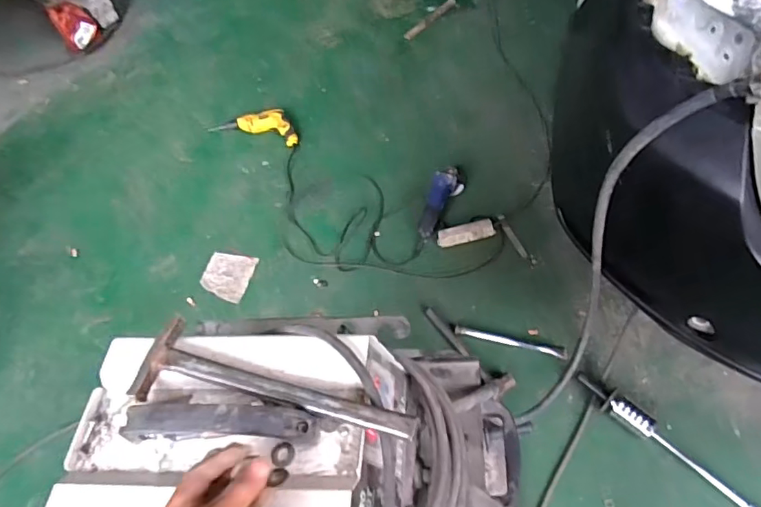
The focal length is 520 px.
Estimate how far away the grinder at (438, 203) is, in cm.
165.7
